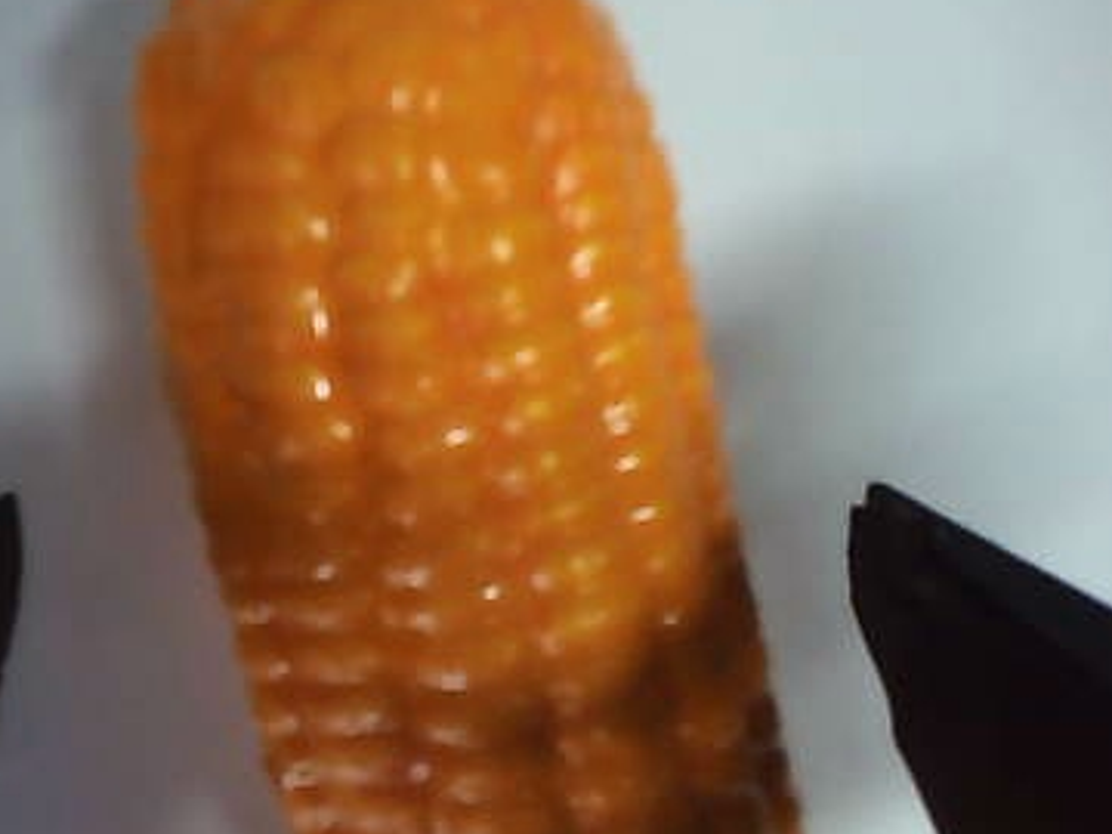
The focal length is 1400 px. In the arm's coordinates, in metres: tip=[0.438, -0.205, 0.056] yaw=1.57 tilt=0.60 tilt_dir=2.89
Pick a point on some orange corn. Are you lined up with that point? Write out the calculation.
Orange corn: at (446, 535)
Where the gripper would land if it went straight down: (440, 539)
Offset right in the image: about -0.002 m
Offset up in the image: about 0.000 m
Image right, in the arm's axes = (cos(yaw), sin(yaw)) = (cos(1.57), sin(1.57)) = (0.001, 1.000)
Image up, in the arm's axes = (-sin(yaw), cos(yaw)) = (-1.000, 0.001)
Move = offset right * image right + offset up * image up = -0.002 * (0.001, 1.000) + 0.000 * (-1.000, 0.001) = (0.000, -0.002) m
Target = tip + move = (0.438, -0.205) + (0.000, -0.002) = (0.438, -0.207) m
Distance to move = sqrt(0.000^2 + (-0.002)^2) = 0.002 m
Lined up (within 0.02 m)? 0.002 < 0.02, so yes
